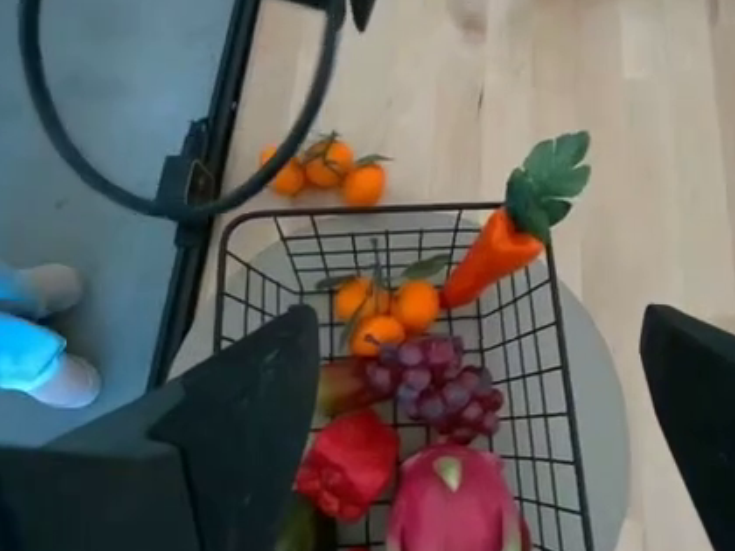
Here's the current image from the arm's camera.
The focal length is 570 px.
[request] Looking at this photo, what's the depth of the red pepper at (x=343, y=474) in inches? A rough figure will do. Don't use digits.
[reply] Fifteen inches.
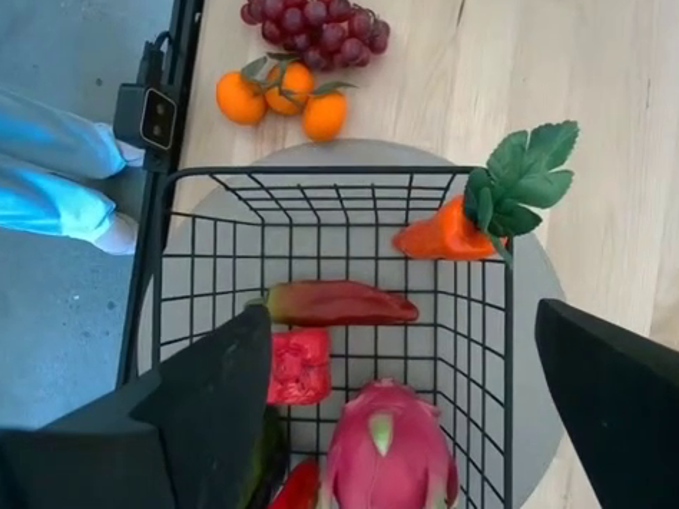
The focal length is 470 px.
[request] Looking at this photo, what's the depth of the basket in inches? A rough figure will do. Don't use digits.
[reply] Sixteen inches.
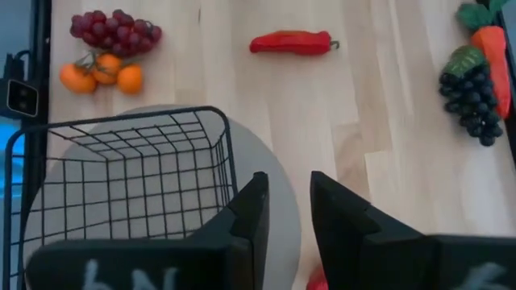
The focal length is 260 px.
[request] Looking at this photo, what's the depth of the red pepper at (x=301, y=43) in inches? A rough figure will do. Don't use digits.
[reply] Sixteen inches.
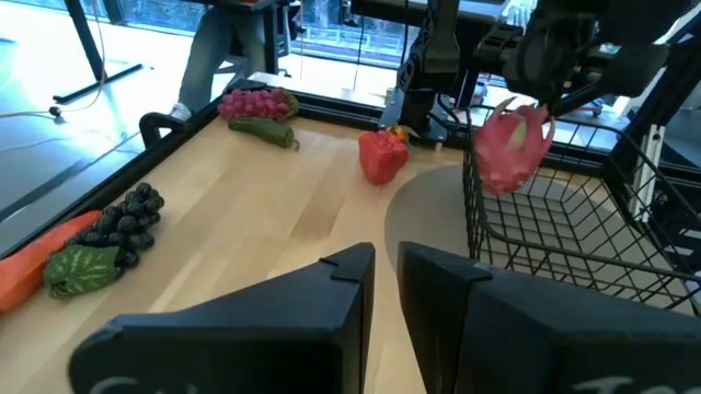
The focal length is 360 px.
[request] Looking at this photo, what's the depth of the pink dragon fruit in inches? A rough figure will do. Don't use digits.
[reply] Seventeen inches.
